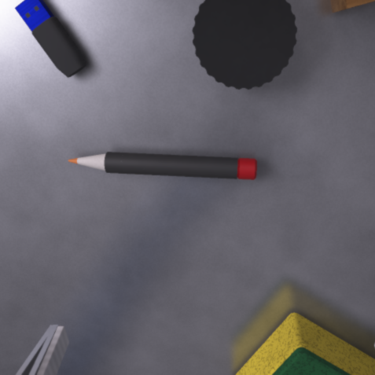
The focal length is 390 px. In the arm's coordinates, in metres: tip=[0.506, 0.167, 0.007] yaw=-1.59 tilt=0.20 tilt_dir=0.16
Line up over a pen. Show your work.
Pen: pixel (171, 165)
Going straight down, the gripper lands at: (228, 214)
Gap right in the picture ≈ -0.030 m
Gap up in the picture ≈ 0.031 m
Picture right, in the arm's axes = (cos(yaw), sin(yaw)) = (cos(-1.59), sin(-1.59)) = (-0.019, -1.000)
Picture up, in the arm's axes = (-sin(yaw), cos(yaw)) = (1.000, -0.019)
Move = gap right × picture right + gap up × picture up = -0.030 × (-0.019, -1.000) + 0.031 × (1.000, -0.019) = (0.032, 0.029) m
Goal = tip + move = (0.506, 0.167) + (0.032, 0.029) = (0.538, 0.196) m
Distance to move = √(0.032² + 0.029²) = 0.043 m
Lined up to begin with (within 0.02 m)? 0.043 ≥ 0.02, so no
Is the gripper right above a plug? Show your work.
Plug: pixel (51, 36)
Going straight down, the gripper lands at: (228, 214)
Gap right in the picture ≈ -0.083 m
Gap up in the picture ≈ 0.090 m
Picture right, in the arm's axes = (cos(yaw), sin(yaw)) = (cos(-1.59), sin(-1.59)) = (-0.019, -1.000)
Picture up, in the arm's axes = (-sin(yaw), cos(yaw)) = (1.000, -0.019)
Move = gap right × picture right + gap up × picture up = -0.083 × (-0.019, -1.000) + 0.090 × (1.000, -0.019) = (0.092, 0.081) m
Goal = tip + move = (0.506, 0.167) + (0.092, 0.081) = (0.598, 0.248) m
Distance to move = √(0.092² + 0.081²) = 0.123 m
Lined up (within 0.02 m)? 0.123 ≥ 0.02, so no
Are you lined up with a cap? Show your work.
Cap: pixel (244, 39)
Going straight down, the gripper lands at: (228, 214)
Gap right in the picture ≈ 0.005 m
Gap up in the picture ≈ 0.090 m
Picture right, in the arm's axes = (cos(yaw), sin(yaw)) = (cos(-1.59), sin(-1.59)) = (-0.019, -1.000)
Picture up, in the arm's axes = (-sin(yaw), cos(yaw)) = (1.000, -0.019)
Move = gap right × picture right + gap up × picture up = 0.005 × (-0.019, -1.000) + 0.090 × (1.000, -0.019) = (0.090, -0.007) m
Goal = tip + move = (0.506, 0.167) + (0.090, -0.007) = (0.596, 0.160) m
Distance to move = √(0.090² + (-0.007)²) = 0.090 m
Lined up (within 0.02 m)? 0.090 ≥ 0.02, so no
